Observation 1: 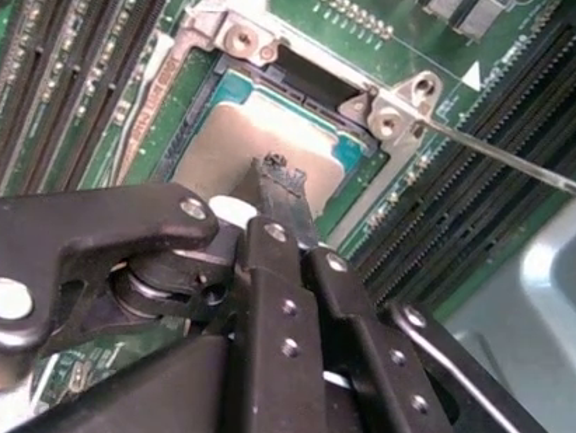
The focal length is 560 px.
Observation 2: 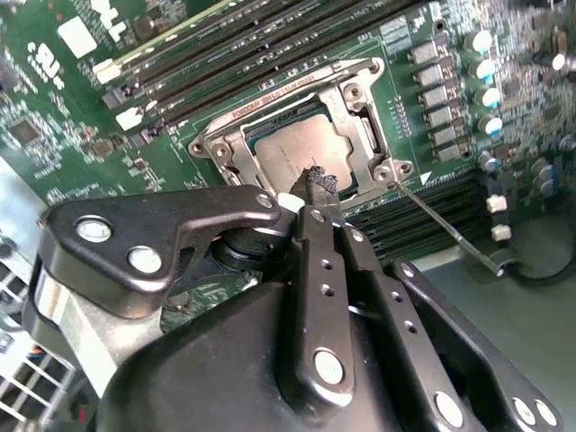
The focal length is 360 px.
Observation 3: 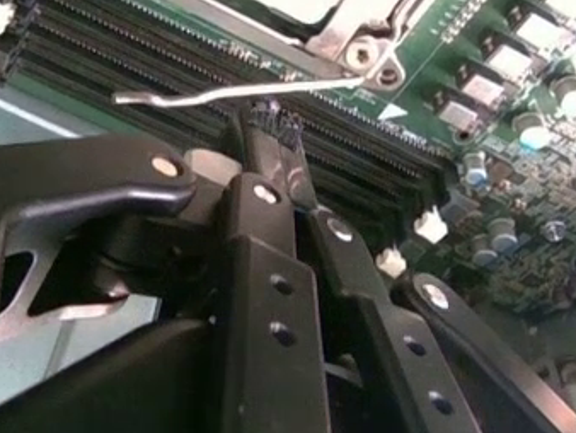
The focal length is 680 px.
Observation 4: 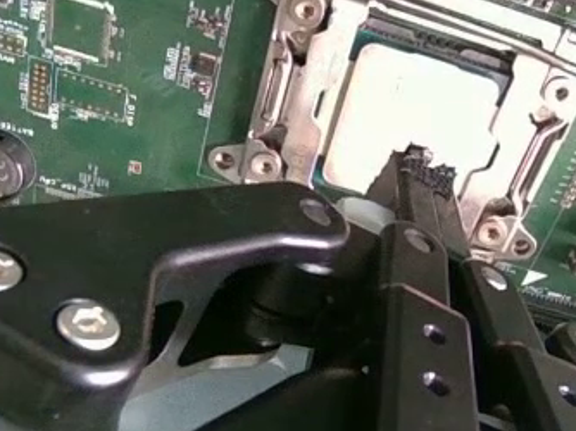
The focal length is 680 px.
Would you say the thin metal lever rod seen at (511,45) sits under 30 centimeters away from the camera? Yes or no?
yes
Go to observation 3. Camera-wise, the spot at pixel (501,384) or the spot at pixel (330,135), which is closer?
the spot at pixel (501,384)
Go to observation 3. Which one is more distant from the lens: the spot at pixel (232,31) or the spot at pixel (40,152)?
the spot at pixel (232,31)
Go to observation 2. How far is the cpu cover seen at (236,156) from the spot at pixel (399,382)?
~13.2 centimeters
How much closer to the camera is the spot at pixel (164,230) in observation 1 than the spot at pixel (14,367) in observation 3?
5.6 centimeters
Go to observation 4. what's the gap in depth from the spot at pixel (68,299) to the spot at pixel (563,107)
~9.9 centimeters
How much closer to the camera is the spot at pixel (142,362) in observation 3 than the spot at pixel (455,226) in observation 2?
12.9 centimeters
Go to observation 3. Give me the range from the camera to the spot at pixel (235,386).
~7.4 centimeters
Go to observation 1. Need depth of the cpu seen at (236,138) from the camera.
~15.2 centimeters
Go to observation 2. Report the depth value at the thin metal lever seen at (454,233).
~15.0 centimeters
